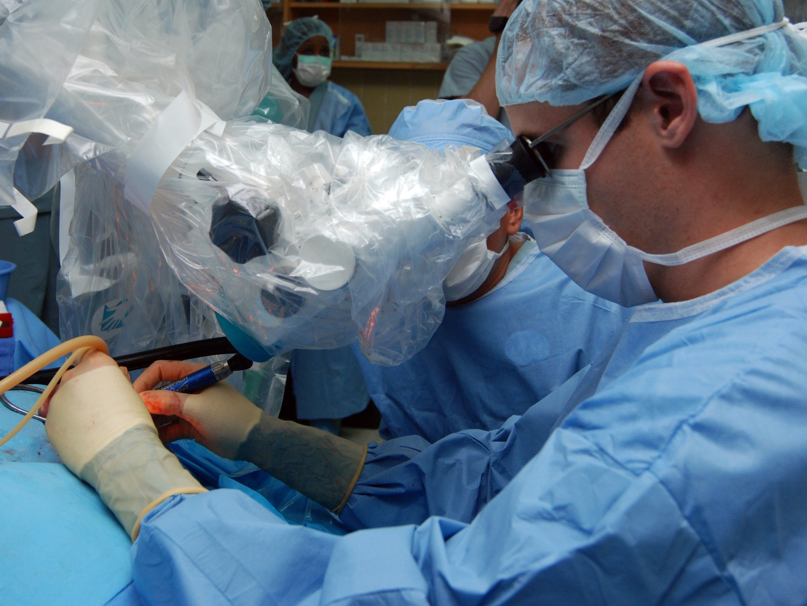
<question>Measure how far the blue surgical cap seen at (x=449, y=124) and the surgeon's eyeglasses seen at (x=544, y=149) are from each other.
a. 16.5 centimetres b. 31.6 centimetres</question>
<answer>b.</answer>
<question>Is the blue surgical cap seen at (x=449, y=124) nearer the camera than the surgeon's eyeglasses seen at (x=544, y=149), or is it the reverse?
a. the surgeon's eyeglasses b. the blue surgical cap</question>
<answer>a.</answer>
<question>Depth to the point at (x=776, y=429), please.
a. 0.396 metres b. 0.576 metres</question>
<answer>b.</answer>
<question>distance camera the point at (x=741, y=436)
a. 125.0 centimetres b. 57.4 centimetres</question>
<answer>b.</answer>
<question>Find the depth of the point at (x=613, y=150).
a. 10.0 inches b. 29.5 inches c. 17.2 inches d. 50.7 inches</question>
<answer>b.</answer>
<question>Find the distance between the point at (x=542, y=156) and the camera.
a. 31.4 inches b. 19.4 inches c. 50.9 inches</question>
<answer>a.</answer>
